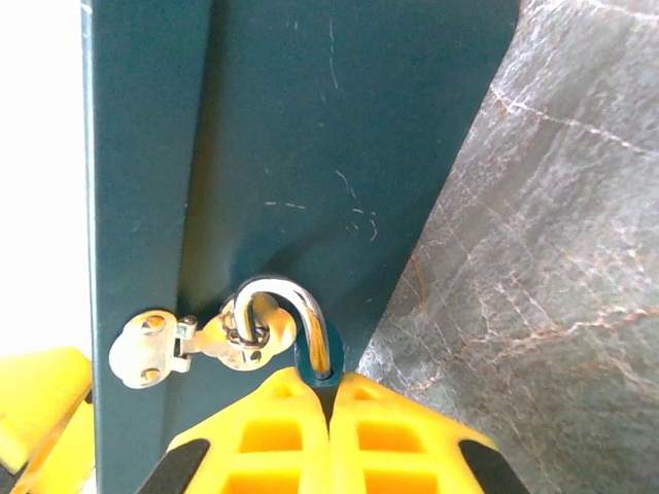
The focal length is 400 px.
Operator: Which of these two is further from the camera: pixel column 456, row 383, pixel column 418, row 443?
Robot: Pixel column 456, row 383
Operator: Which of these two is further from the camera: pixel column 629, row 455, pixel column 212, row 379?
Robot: Pixel column 212, row 379
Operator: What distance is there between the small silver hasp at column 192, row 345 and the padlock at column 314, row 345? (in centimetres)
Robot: 2.6 cm
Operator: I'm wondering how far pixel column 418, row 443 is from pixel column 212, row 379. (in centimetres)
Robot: 5.3 cm
